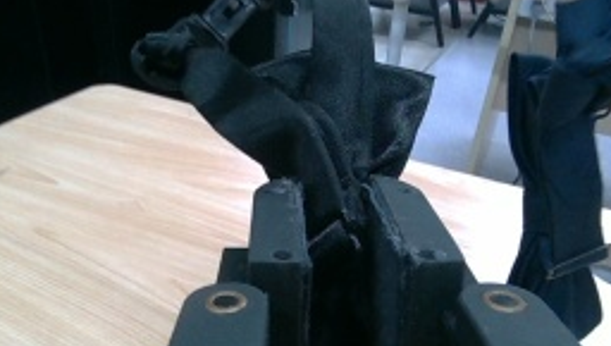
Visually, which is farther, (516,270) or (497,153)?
(497,153)

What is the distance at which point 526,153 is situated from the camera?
0.192 m

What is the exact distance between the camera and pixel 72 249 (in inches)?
13.72

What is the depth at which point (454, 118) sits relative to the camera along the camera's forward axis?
2.226 meters

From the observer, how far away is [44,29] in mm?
1260

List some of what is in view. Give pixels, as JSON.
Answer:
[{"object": "black bow tie", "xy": [313, 134]}]

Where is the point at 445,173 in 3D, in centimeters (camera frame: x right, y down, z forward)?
(12.7, 0.0, 47.6)

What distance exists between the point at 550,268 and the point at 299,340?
131 mm

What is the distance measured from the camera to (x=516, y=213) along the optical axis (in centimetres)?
42.4

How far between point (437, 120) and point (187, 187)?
6.244 ft

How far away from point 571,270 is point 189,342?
152 mm

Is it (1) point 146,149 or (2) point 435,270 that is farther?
(1) point 146,149

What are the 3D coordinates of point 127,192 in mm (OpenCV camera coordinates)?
(-143, 16, 413)

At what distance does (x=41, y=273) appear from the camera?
1.067 ft

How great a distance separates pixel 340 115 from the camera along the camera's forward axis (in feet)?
0.324

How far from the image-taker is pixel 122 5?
4.488 feet

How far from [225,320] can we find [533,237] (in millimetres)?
158

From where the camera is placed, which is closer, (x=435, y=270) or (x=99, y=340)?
(x=435, y=270)
